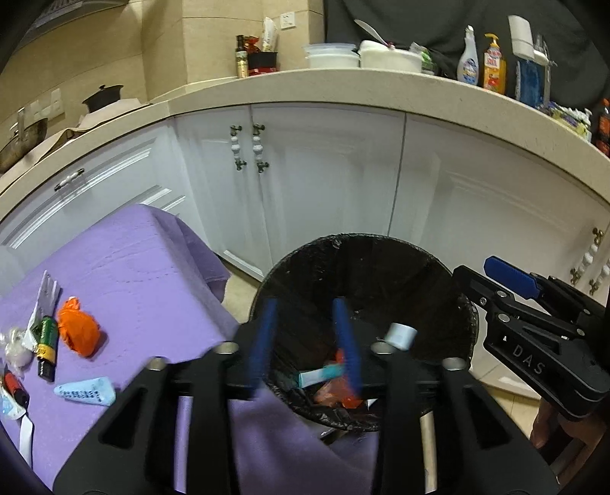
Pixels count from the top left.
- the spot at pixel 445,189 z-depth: 33 cm
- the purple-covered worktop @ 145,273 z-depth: 20 cm
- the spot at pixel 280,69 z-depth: 88 cm
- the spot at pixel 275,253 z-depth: 73 cm
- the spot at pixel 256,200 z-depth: 63 cm
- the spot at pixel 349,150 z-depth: 40 cm
